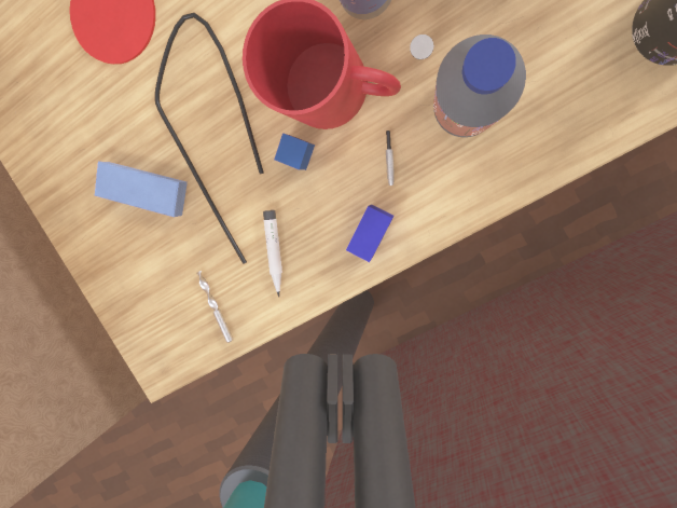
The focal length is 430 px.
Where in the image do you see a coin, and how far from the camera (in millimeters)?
(422, 46), 402 millimeters

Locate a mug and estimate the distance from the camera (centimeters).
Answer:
[308,65], 42.3 centimeters

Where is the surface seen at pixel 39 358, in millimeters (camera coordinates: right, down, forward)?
(-390, 136, 566)

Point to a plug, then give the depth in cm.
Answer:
(389, 161), 42.0 cm

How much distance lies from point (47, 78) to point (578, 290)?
3.394 feet

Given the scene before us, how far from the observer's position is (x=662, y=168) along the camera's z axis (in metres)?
1.088

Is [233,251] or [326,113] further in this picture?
[233,251]

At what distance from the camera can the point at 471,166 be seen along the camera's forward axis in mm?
414

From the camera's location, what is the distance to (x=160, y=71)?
17.80 inches

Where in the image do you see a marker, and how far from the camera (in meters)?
(273, 247), 0.453 meters

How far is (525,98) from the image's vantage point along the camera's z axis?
1.296 ft

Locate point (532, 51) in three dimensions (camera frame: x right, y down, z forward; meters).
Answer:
(0.173, -0.181, 0.387)

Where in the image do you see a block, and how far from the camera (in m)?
[370,232], 0.415 m

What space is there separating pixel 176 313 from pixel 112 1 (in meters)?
0.338

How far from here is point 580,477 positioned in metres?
0.510

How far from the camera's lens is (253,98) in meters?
0.443

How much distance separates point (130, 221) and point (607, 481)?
2.003 ft

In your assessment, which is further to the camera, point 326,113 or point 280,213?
point 280,213

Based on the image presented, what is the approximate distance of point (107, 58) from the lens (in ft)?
1.515

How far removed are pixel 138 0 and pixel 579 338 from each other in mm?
841

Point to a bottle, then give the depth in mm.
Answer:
(481,80), 263 mm

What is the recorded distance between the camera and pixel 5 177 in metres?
0.658
